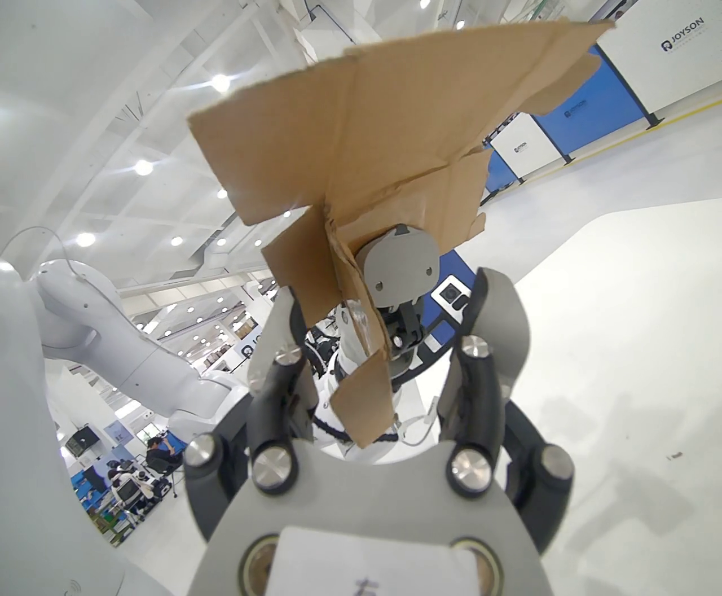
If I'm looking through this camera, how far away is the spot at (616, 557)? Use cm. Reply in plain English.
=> The camera is separated from the spot at (616, 557) by 17.9 centimetres.
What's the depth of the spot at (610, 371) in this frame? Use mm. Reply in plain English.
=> From where the picture was taken, the spot at (610, 371) is about 316 millimetres away.
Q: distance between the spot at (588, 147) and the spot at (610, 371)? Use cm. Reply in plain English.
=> The distance separating the spot at (588, 147) and the spot at (610, 371) is roughly 496.1 centimetres.
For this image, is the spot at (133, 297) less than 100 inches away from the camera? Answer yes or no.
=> no
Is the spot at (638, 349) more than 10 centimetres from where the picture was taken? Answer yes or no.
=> yes
